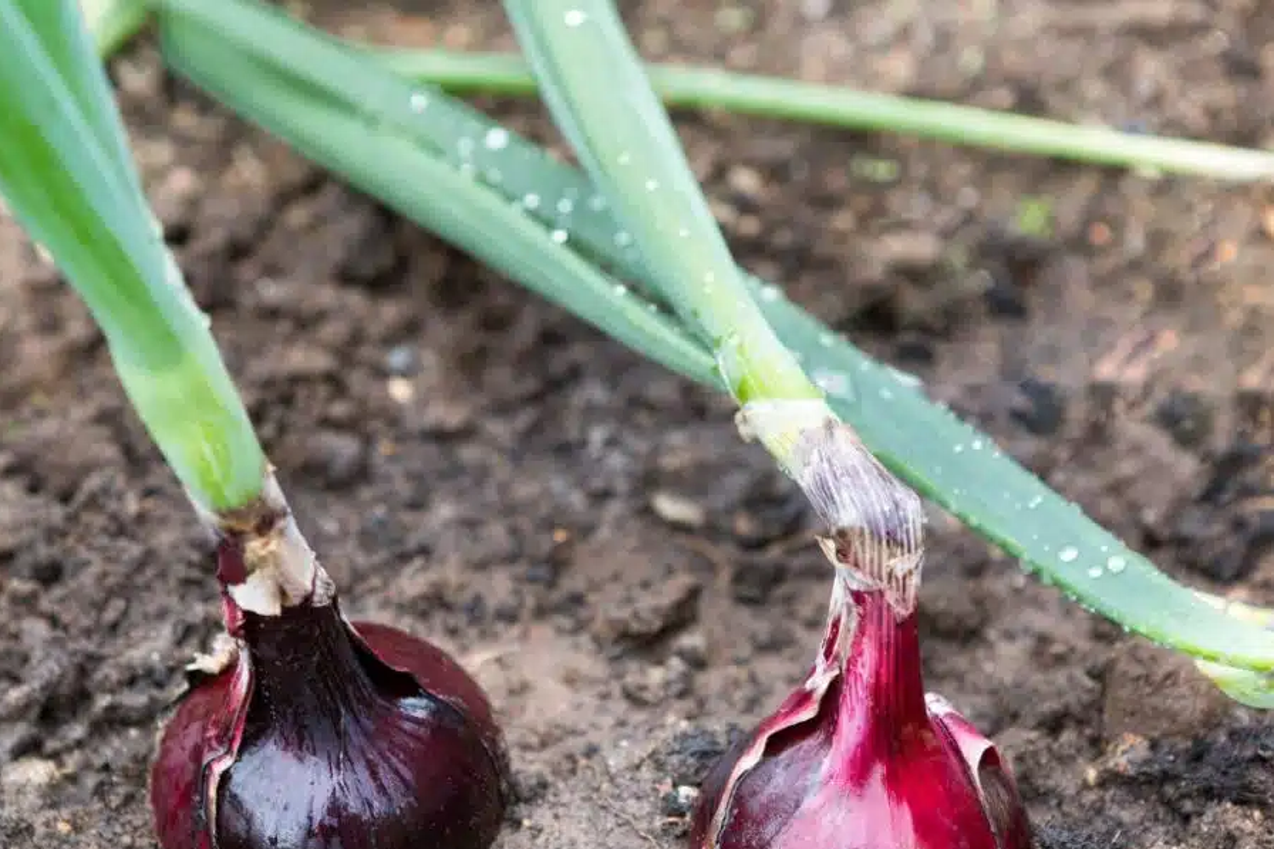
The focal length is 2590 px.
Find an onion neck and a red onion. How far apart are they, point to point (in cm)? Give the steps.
Onion neck: pixel (879, 689), depth ≈ 48.4 cm
Red onion: pixel (865, 782), depth ≈ 48.6 cm
Gap across the image ≈ 1.8 cm
Depth gap = 48.6 − 48.4 = 0.2 cm
Distance = √(gap across the image² + depth gap²) = √(1.8² + 0.2²) = 1.8 cm
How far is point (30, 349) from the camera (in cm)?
67.2
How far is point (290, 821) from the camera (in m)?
0.505
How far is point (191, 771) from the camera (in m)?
0.520
